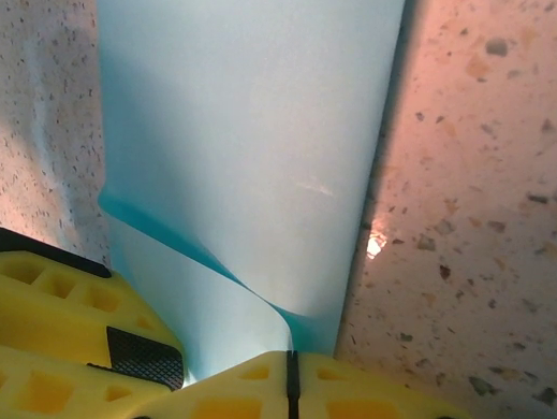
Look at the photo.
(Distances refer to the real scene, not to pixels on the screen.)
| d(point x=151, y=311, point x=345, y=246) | 7.5 centimetres |
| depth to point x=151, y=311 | 13.1 centimetres |
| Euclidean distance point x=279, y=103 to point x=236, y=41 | 1.7 centimetres |
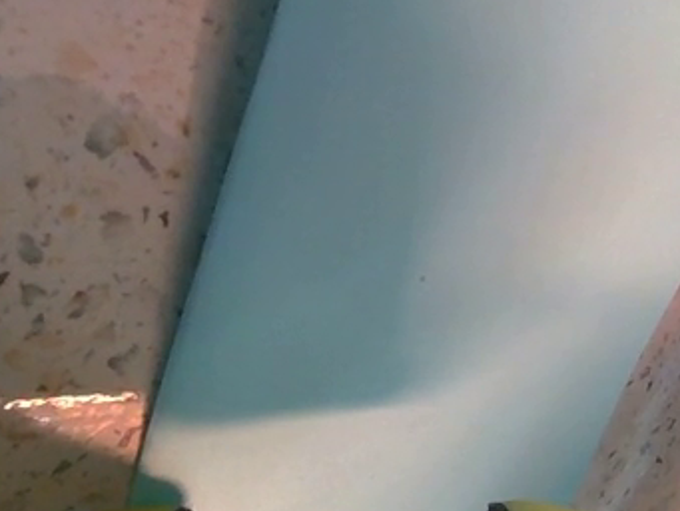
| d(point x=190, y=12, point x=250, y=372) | 4.1 centimetres |
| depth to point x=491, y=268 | 11.0 centimetres |
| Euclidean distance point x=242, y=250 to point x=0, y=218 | 2.5 centimetres |
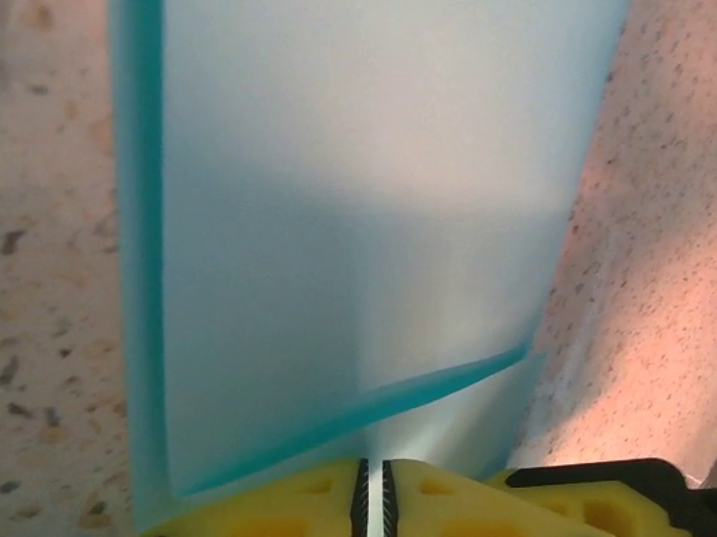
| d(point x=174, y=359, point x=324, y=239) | 2.6 centimetres |
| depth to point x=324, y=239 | 7.8 centimetres |
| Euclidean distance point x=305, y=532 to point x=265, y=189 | 4.4 centimetres |
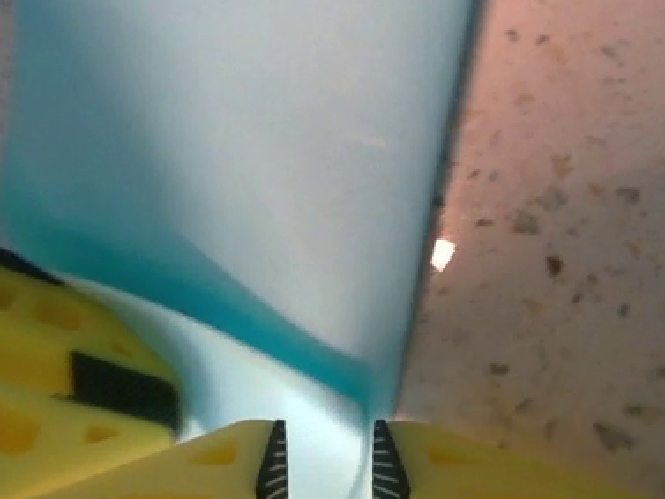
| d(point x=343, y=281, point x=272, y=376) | 2.6 centimetres |
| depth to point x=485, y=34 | 7.6 centimetres |
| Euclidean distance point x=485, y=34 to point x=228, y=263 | 5.9 centimetres |
